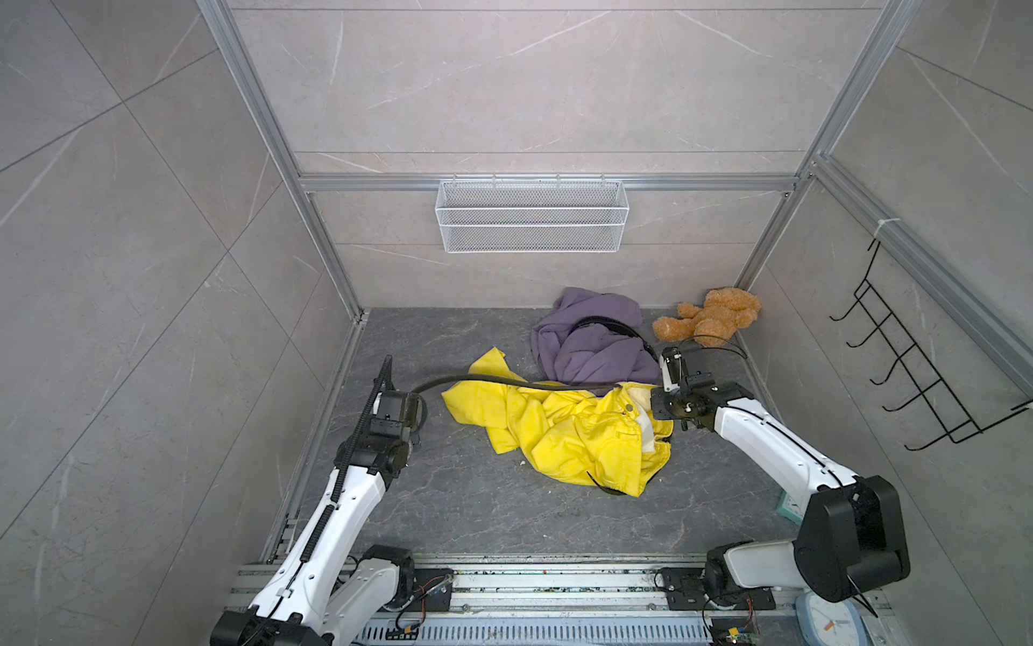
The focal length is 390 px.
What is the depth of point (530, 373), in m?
1.08
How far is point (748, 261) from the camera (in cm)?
112.6
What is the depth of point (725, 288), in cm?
116.6
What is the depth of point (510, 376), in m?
1.06
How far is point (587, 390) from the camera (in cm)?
95.7
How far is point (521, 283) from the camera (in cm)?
118.5
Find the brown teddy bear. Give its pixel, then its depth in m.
(724, 312), 1.109 m
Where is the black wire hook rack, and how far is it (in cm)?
(871, 306), 78.6 cm
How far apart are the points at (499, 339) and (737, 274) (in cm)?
74.0
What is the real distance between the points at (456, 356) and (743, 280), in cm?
87.4
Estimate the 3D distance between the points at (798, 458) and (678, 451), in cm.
47.0
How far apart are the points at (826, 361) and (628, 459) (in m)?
0.52
